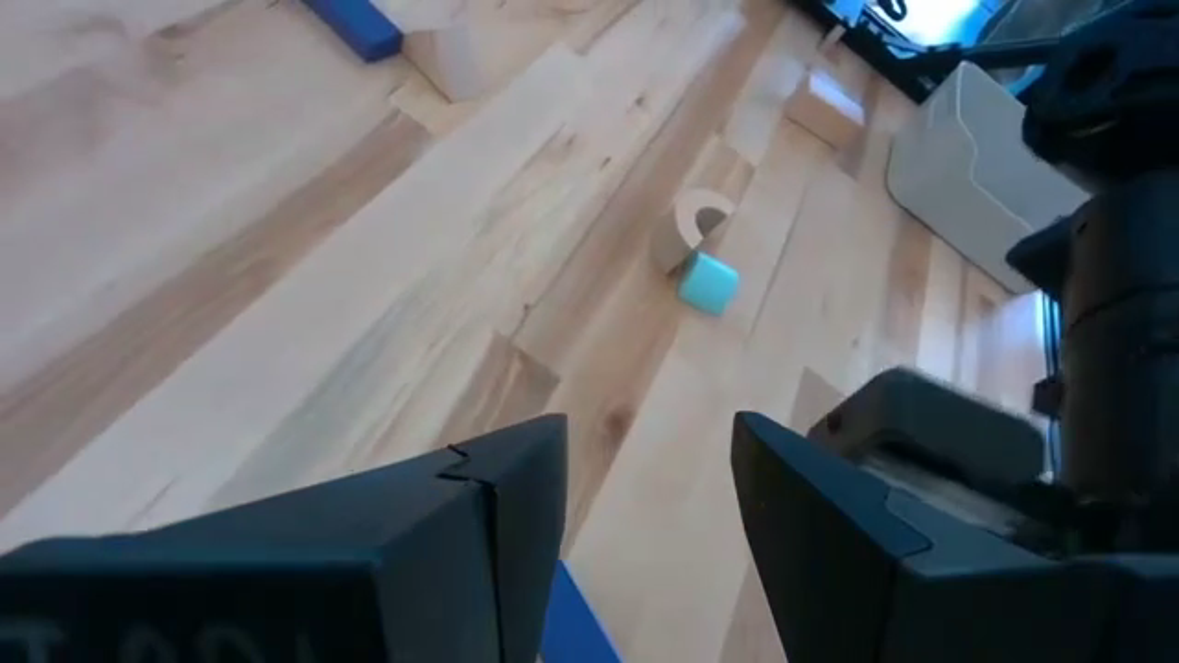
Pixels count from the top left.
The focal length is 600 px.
**Question:** Is the light teal cube at <710, 282> wider than 6.7 centimeters in width?
**Answer:** No.

**Question:** Pretend the robot grabs the light teal cube at <710, 282> and brings it to the dark blue block at <365, 35>. Does the gripper carry it left or right in the frame?
**Answer:** left

**Question:** Vertical direction only, in the image: which way is the light teal cube at <710, 282> from the dark blue block at <365, 35>, up or down?
**Answer:** down

